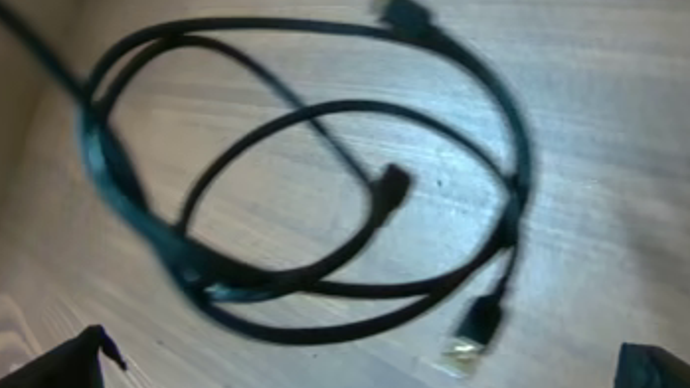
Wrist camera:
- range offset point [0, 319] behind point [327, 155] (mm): 322
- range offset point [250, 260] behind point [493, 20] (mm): 110
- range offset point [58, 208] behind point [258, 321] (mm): 279
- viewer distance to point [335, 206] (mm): 474
